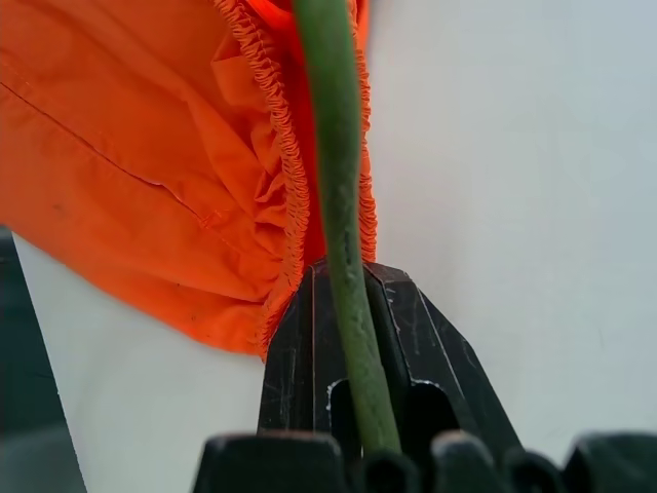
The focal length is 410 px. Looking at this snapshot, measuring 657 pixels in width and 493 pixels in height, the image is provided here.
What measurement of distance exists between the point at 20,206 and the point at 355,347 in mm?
205

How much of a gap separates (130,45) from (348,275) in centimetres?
17.0

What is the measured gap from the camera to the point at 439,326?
0.07m

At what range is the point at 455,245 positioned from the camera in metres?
0.22

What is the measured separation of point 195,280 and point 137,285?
3.0 centimetres

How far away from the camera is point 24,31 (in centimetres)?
19.9

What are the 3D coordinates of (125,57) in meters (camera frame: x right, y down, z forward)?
(-0.090, -0.084, 0.180)

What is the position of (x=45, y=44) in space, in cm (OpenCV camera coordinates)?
(-13.3, -9.5, 19.0)

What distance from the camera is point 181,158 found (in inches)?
7.16

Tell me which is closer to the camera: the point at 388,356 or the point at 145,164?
the point at 388,356

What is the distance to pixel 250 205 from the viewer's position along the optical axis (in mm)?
171

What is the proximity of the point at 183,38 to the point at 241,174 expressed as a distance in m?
0.06

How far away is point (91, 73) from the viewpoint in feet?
0.60

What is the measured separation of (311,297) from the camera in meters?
0.07

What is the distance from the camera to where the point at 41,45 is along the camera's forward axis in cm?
19.1

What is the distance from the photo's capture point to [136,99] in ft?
0.60

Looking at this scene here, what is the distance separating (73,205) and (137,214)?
0.105 ft

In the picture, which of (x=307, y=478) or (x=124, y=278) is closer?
(x=307, y=478)

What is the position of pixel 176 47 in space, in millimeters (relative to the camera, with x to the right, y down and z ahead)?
(-65, -86, 174)

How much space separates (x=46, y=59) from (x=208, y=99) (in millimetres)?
88

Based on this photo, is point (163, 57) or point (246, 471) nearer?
point (246, 471)
